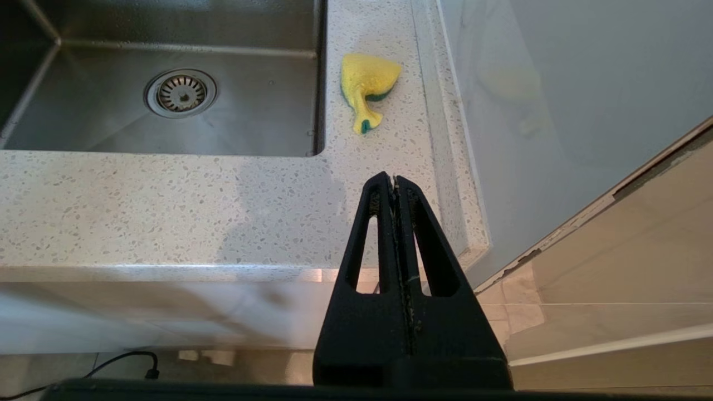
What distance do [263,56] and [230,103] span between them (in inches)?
4.90

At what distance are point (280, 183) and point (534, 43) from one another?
0.21 m

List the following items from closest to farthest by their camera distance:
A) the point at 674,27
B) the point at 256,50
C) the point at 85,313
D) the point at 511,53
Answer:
the point at 674,27, the point at 511,53, the point at 85,313, the point at 256,50

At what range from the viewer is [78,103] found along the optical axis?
0.57 meters

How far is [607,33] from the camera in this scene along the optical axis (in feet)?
0.49

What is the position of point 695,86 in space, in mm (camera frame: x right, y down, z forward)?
(110, -39, 116)

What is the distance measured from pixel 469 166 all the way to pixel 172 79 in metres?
0.56

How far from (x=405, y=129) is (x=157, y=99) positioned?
0.47 metres

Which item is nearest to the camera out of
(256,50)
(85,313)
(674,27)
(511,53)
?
(674,27)

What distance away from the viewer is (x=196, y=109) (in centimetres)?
59.1

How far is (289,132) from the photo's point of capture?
585mm

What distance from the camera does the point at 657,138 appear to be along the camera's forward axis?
129mm

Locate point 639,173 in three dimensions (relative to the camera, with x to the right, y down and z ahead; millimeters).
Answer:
(110, -12, 138)

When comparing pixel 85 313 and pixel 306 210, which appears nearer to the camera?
pixel 306 210

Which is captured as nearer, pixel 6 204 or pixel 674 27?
pixel 674 27

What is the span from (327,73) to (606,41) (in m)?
0.26

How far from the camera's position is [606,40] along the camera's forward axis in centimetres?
15.2

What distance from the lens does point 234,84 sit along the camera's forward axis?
0.62 metres

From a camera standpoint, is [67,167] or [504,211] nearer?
[504,211]

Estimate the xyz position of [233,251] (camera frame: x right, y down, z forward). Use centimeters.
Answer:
(-9.5, 3.5, 26.8)

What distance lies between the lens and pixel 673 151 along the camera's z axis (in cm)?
12.6

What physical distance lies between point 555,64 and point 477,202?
0.367 feet

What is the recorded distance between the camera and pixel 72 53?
2.031 feet
